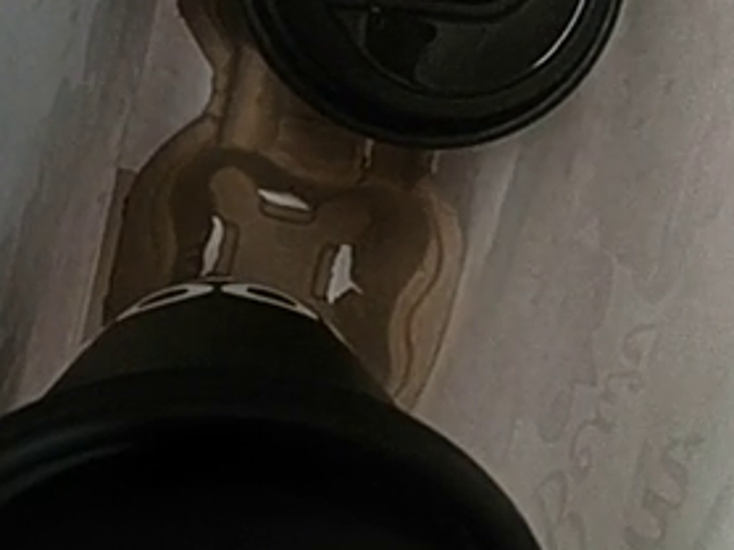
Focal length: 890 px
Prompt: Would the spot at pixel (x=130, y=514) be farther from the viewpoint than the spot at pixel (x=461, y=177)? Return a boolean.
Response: False

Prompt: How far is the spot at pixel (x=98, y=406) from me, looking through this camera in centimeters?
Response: Approx. 8.4 centimeters.

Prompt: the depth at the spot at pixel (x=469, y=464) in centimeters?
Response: Approx. 9.3 centimeters.

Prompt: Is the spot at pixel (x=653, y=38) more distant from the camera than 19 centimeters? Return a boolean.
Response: True

